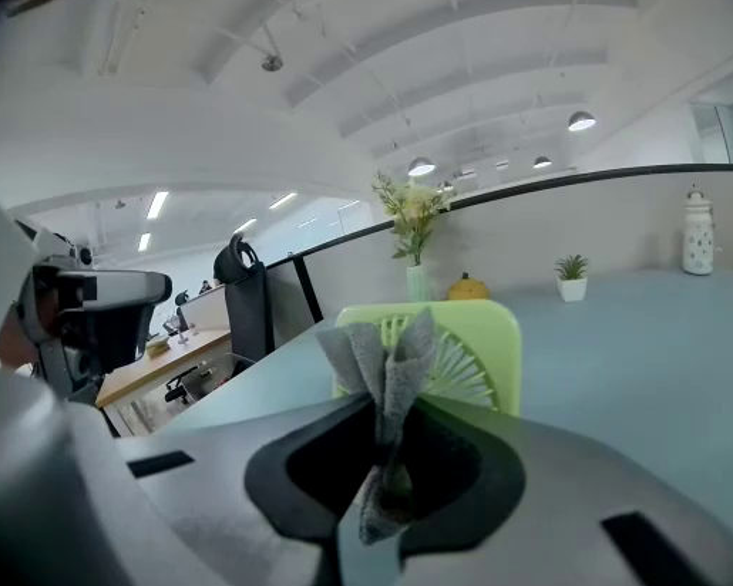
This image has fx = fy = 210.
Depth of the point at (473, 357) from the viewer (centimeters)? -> 9.4 cm, roughly.
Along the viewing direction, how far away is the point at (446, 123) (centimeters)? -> About 361.8 cm from the camera.
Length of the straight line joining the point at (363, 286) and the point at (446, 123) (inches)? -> About 194.5 in apart.
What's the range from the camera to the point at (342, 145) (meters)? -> Roughly 3.864 m.
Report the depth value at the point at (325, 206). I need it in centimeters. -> The camera is 522.2 cm from the point at (325, 206).
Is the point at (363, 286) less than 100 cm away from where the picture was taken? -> yes
